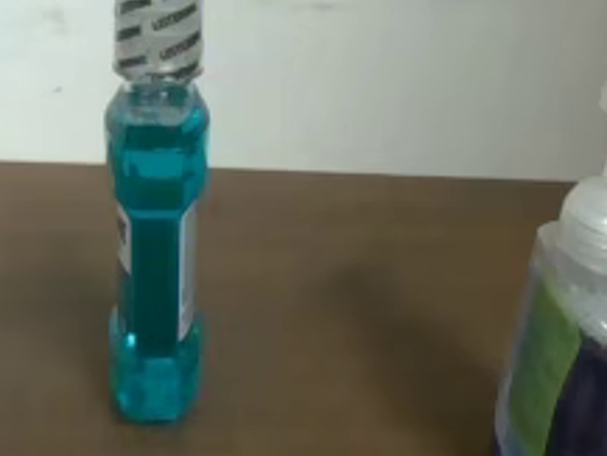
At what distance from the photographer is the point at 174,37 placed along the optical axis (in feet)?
1.06

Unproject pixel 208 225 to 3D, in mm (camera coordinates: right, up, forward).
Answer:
(-58, 1, 553)

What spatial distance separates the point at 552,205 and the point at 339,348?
0.24m

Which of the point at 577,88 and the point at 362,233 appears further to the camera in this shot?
the point at 577,88

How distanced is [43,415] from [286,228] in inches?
8.70

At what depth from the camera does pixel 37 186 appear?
1.916 feet

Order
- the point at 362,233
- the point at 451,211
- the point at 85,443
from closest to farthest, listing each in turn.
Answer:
1. the point at 85,443
2. the point at 362,233
3. the point at 451,211

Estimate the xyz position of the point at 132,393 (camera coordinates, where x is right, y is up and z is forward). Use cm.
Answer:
(-7.1, -6.9, 37.4)

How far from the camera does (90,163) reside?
0.62m

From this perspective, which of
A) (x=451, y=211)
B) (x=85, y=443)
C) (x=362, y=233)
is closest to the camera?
(x=85, y=443)

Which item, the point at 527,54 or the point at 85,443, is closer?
the point at 85,443

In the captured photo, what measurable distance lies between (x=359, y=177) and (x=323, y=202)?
54 millimetres

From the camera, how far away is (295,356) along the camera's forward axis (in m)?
0.43

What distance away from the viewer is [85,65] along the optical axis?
1.944ft

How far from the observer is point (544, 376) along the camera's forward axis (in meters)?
0.32

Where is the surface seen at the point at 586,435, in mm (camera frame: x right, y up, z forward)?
(96, -71, 309)

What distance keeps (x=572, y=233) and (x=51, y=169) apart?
1.318 ft

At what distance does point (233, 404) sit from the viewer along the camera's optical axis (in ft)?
1.30

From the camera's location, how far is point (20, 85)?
23.43 inches

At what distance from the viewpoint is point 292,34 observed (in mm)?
595

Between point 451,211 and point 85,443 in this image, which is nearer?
point 85,443

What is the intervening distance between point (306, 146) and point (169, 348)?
29.3 centimetres

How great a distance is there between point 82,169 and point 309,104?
0.524ft
